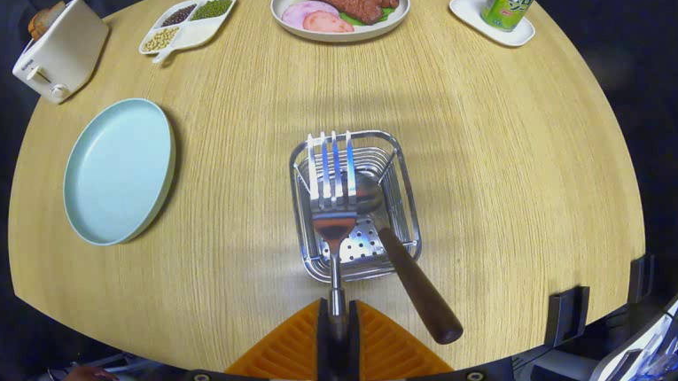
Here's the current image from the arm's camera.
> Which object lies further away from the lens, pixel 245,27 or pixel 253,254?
pixel 245,27
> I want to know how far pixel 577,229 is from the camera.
Somewhere near 26.7 cm.
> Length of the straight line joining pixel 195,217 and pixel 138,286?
Approximately 13.2 cm.
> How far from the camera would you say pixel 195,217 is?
Approximately 28.4 cm.
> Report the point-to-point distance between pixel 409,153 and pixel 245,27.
They're about 33.0 cm apart.
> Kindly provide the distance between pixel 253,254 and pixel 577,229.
37.9 cm
